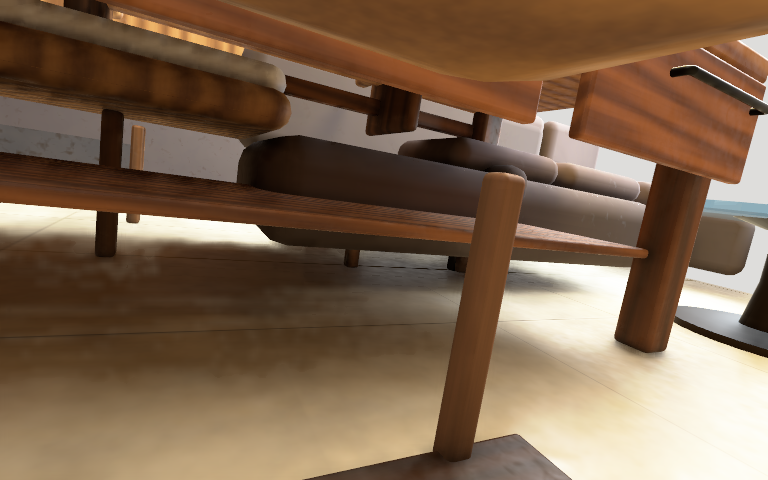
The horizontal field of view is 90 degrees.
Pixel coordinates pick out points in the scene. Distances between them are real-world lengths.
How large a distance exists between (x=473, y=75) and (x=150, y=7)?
0.397 m

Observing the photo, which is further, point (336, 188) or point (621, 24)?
point (336, 188)

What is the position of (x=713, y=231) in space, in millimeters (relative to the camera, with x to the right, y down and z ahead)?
(1985, -51, 2339)

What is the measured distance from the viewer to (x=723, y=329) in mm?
1303

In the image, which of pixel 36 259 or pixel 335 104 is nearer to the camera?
pixel 36 259

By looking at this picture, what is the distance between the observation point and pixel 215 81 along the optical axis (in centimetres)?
86.6

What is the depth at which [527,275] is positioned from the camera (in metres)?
1.965

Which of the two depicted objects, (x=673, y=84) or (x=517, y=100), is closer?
(x=517, y=100)

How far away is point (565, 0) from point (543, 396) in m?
0.774

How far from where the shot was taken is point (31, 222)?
1.461 m

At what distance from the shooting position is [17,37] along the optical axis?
711mm

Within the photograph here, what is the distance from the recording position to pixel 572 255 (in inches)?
62.42

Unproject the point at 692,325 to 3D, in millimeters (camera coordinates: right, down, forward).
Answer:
(1076, 298, 1355)

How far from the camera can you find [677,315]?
1.446 metres

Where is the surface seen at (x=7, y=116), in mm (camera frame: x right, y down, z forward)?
(-2255, -740, 2326)

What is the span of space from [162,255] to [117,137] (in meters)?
0.385

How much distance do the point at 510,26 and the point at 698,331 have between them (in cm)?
167.4

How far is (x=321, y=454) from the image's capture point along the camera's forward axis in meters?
0.478

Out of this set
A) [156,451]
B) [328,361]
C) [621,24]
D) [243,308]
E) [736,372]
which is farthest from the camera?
[736,372]

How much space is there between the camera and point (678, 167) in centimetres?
81.0

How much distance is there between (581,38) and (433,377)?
71.2cm

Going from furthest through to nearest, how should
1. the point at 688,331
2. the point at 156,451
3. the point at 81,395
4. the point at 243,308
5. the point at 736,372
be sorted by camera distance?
the point at 688,331, the point at 736,372, the point at 243,308, the point at 81,395, the point at 156,451

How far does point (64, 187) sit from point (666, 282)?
1.251 metres
